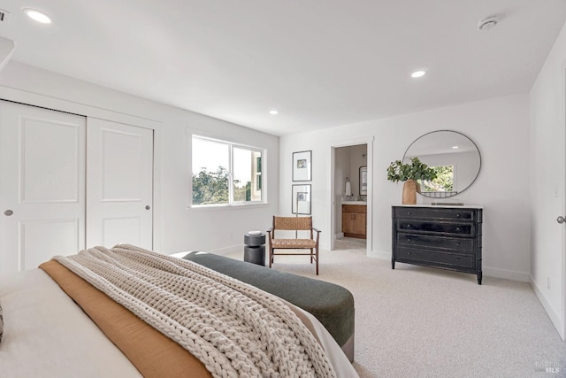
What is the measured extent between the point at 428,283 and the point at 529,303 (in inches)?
34.2

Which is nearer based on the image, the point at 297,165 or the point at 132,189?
the point at 132,189

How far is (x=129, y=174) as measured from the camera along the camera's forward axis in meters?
3.27

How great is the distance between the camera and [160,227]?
355 cm

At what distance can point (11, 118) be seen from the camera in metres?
2.46

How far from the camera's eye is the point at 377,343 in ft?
6.07

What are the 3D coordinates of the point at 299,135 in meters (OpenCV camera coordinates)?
(0.34, -1.10, 5.34)

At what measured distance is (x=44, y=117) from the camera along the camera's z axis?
2.65 meters

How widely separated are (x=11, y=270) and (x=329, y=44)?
360 centimetres

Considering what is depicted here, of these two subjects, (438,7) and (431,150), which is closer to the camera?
(438,7)

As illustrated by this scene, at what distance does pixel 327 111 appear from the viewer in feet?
12.8

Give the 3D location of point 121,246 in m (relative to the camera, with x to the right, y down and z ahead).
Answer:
(-1.17, 0.42, 1.86)

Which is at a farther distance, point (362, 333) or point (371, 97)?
point (371, 97)

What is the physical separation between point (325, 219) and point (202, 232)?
7.56ft

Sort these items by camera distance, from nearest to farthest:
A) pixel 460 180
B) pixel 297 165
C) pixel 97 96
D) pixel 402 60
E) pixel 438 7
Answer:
pixel 438 7 → pixel 402 60 → pixel 97 96 → pixel 460 180 → pixel 297 165

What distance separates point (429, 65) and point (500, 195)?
6.80 feet

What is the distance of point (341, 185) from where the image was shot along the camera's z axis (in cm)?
639

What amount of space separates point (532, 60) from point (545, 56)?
0.09m

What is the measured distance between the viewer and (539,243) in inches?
106

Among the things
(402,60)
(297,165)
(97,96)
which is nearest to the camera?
(402,60)

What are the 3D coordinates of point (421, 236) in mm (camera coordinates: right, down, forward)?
(1842, 636, 3422)

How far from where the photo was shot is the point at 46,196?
2.64m

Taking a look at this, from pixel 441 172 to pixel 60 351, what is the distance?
4248mm
